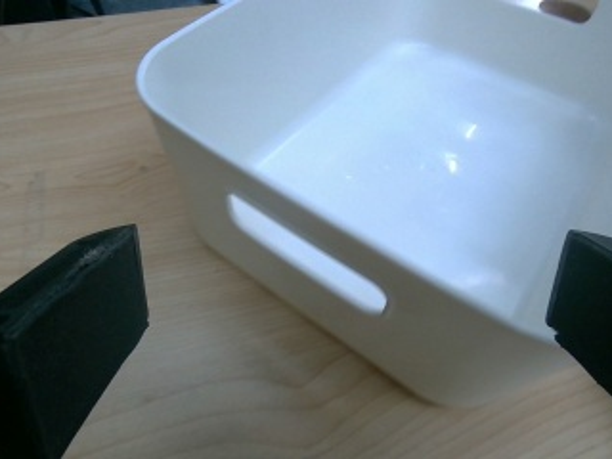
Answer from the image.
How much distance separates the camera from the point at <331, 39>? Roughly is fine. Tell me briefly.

From the viewpoint of this photo, the point at <331, 39> is 11 in away.

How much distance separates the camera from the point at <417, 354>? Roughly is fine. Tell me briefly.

From the viewpoint of this photo, the point at <417, 354> is 6 in away.

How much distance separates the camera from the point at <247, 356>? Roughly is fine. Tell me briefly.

From the viewpoint of this photo, the point at <247, 356> is 8 in away.

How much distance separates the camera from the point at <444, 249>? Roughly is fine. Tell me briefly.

From the viewpoint of this photo, the point at <444, 249> is 9 in away.

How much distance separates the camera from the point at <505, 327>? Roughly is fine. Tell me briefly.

From the viewpoint of this photo, the point at <505, 327> is 4 in away.

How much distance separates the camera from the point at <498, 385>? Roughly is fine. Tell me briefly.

From the viewpoint of this photo, the point at <498, 385> is 6 in away.

